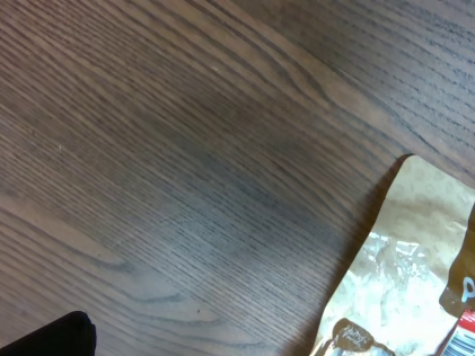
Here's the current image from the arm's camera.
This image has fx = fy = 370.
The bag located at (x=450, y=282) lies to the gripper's right.
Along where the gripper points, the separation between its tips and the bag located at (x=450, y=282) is 0.082 metres.
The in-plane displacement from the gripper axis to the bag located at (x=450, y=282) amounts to 0.088 metres right and 0.048 metres down.
